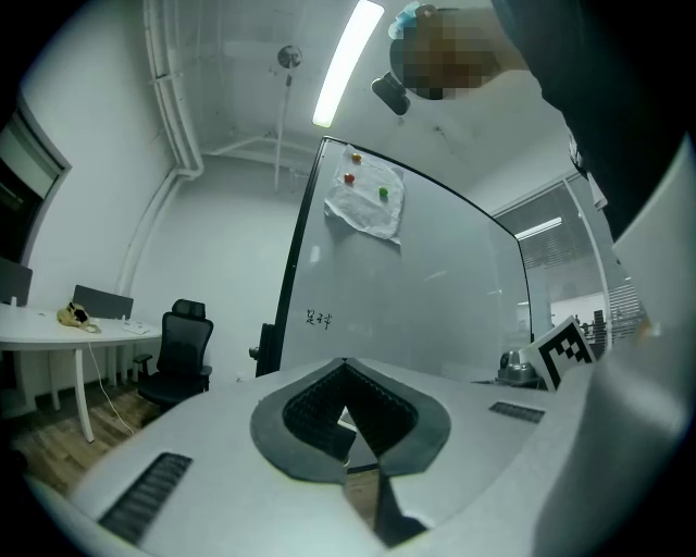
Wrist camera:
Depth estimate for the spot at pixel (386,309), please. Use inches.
13.6 inches

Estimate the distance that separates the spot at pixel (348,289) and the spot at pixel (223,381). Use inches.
81.1 inches

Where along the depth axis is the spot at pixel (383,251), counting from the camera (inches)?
14.9 inches

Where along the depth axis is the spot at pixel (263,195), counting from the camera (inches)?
82.7 inches

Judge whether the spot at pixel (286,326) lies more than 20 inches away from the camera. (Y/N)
N

